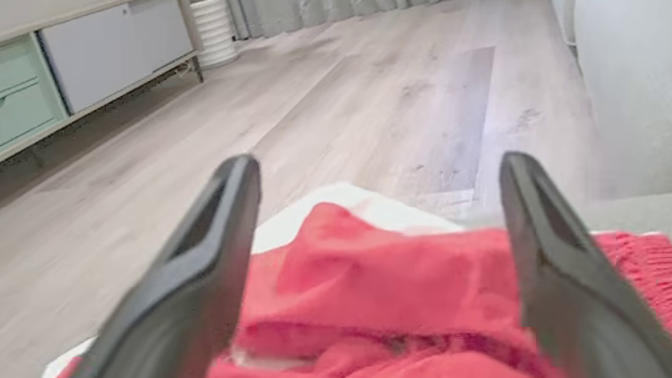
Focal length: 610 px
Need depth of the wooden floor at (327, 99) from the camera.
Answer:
Depth: 220.8 centimetres.
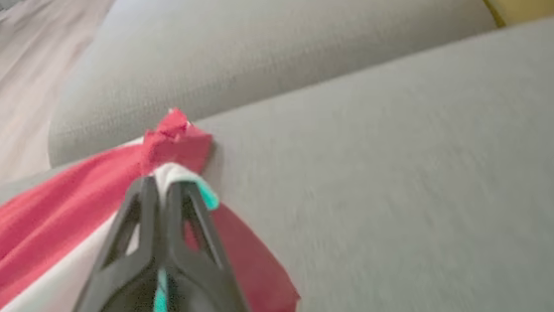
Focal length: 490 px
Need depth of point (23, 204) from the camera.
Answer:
Depth: 32.6 centimetres.
